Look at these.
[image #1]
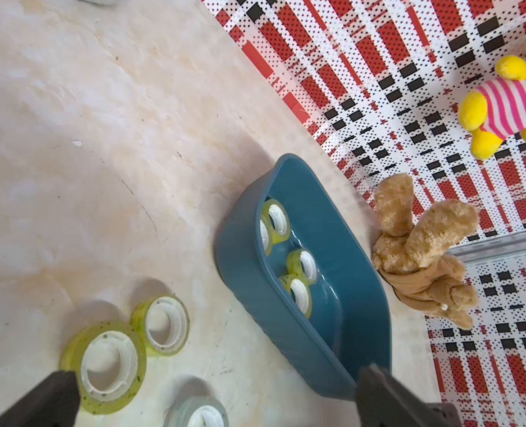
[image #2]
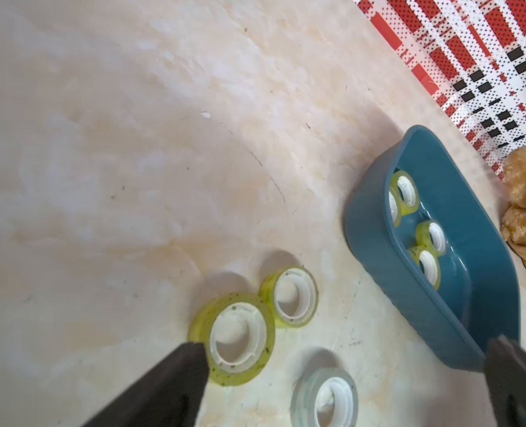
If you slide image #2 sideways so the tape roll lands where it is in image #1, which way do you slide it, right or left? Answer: left
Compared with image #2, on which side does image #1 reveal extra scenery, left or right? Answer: right
